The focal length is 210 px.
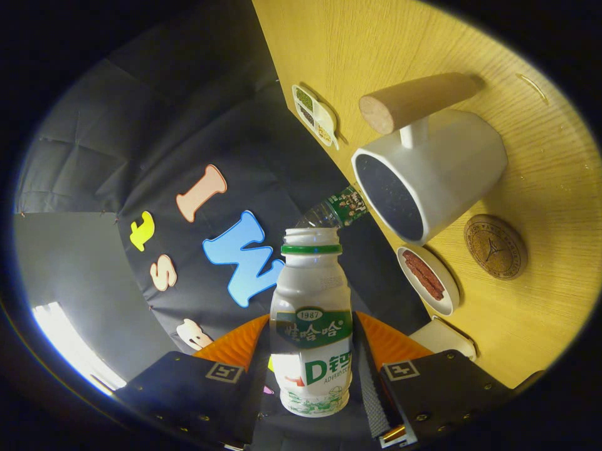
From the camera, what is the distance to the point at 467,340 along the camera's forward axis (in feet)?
0.850

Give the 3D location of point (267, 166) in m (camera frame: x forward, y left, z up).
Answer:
(0.781, 0.136, 0.267)

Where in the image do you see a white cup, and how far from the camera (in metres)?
[442, 169], 0.084 metres

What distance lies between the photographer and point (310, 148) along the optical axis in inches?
29.78

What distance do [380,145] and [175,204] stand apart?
0.991 m

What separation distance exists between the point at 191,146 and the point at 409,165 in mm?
1057

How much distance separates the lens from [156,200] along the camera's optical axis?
875mm

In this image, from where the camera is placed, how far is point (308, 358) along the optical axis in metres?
0.093

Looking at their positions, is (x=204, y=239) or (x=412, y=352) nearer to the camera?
(x=412, y=352)

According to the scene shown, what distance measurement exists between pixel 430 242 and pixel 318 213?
7.85 inches

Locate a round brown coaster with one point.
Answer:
(495, 246)

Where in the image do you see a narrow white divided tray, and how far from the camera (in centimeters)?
(315,115), 39.1 centimeters

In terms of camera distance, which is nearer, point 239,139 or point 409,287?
point 409,287

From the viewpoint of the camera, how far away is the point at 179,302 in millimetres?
815

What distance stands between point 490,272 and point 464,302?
0.156 meters

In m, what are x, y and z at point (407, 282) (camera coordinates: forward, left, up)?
(0.636, -0.376, -0.230)

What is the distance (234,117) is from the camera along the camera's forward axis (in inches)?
32.59

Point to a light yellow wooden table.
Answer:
(549, 175)

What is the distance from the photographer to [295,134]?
0.771 m

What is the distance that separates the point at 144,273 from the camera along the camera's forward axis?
0.870 metres

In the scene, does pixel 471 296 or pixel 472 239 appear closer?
pixel 472 239
